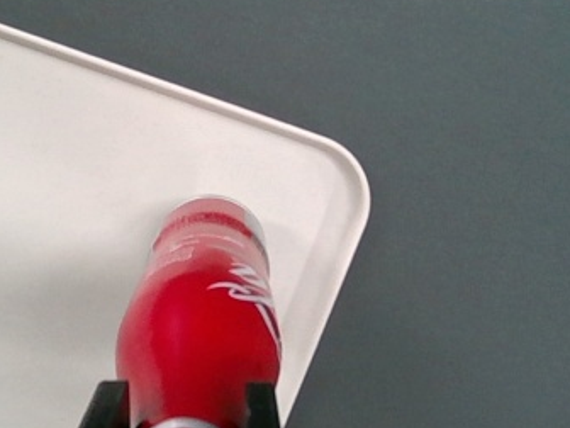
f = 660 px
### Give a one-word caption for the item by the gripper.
Soda

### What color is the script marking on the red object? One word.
White

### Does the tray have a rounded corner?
Yes, it does

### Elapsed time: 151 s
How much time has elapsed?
151 s

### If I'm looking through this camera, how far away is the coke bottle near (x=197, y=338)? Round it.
16 cm.

